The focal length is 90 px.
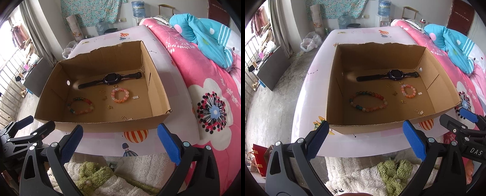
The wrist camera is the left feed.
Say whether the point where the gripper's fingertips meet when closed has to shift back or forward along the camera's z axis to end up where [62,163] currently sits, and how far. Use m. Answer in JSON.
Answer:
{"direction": "back", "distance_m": 0.079}

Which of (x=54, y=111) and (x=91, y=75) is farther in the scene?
(x=91, y=75)

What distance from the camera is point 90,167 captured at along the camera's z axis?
19.1 cm

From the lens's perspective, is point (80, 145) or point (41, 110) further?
point (80, 145)

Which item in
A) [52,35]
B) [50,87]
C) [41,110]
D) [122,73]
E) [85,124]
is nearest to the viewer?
[85,124]

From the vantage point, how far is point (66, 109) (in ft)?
0.936

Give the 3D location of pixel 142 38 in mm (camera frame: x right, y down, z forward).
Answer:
(131, -340, 428)

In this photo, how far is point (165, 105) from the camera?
12.7cm

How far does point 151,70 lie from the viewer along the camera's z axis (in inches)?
7.08

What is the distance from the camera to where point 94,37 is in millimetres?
608

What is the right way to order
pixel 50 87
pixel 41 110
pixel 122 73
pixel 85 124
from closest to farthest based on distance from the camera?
pixel 85 124 → pixel 41 110 → pixel 50 87 → pixel 122 73

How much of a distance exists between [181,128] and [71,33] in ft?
7.596

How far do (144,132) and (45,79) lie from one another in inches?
67.79

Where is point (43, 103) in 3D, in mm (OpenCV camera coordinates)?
(-210, 10, 192)

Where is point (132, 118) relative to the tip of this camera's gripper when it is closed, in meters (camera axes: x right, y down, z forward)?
(0.034, 0.012, 0.104)

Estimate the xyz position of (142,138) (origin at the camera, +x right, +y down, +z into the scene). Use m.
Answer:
(0.056, 0.094, 0.209)

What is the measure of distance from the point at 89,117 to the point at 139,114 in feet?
0.460

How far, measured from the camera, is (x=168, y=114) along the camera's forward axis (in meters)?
0.123

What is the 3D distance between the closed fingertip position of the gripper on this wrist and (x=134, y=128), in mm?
72

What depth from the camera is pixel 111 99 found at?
0.894 feet

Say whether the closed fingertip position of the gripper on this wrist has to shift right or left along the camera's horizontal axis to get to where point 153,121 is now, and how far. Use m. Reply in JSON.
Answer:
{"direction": "right", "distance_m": 0.060}

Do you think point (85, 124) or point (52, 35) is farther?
point (52, 35)

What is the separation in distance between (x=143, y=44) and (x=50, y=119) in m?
0.335

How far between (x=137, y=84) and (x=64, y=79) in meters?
0.264

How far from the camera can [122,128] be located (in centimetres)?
18.9

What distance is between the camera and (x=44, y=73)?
114.1 centimetres

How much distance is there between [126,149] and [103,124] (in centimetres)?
9.7
